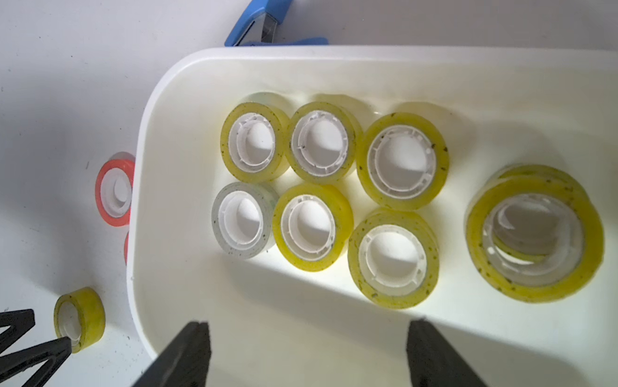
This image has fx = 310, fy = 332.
From the camera's point of view, how much farther is pixel x=14, y=294 than pixel x=256, y=116? Reply in plain English.
Just about 14.5 cm.
Which one is farther, camera-wise: pixel x=221, y=3 or pixel x=43, y=208? Reply in plain English.
Pixel x=43, y=208 is more distant.
Pixel x=555, y=263 — depth? Reply in plain English.
Around 13.9 cm.
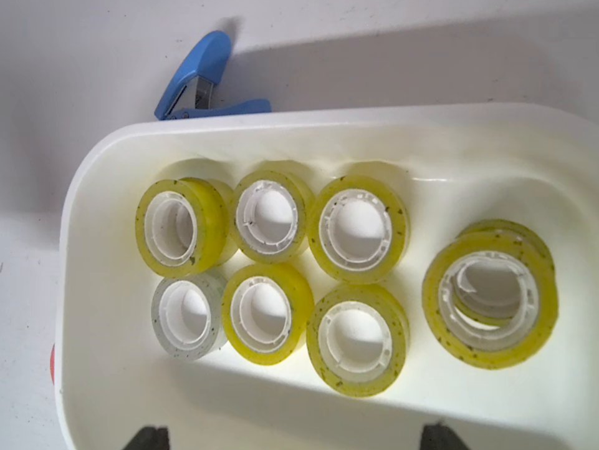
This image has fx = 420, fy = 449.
Pixel x=488, y=321 — depth? Reply in plain English.
Around 17.6 cm.
